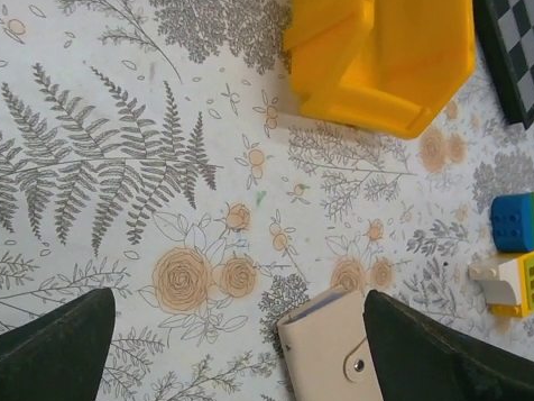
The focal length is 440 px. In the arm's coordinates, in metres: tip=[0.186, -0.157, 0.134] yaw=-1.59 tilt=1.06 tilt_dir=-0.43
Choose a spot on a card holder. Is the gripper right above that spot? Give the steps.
Card holder: pixel (328, 357)
Spot straight below the gripper: (114, 288)
Gap right in the image ≈ 0.152 m
Gap up in the image ≈ -0.051 m
Image right, in the arm's axes = (cos(yaw), sin(yaw)) = (cos(-1.59), sin(-1.59)) = (-0.019, -1.000)
Image up, in the arm's axes = (-sin(yaw), cos(yaw)) = (1.000, -0.019)
Move = gap right × image right + gap up × image up = 0.152 × (-0.019, -1.000) + (-0.051) × (1.000, -0.019) = (-0.054, -0.151) m
New position = tip + move = (0.186, -0.157) + (-0.054, -0.151) = (0.132, -0.308) m
Distance to move = √((-0.054)² + (-0.151)²) = 0.160 m
Lined up (within 0.02 m)? 0.160 ≥ 0.02, so no
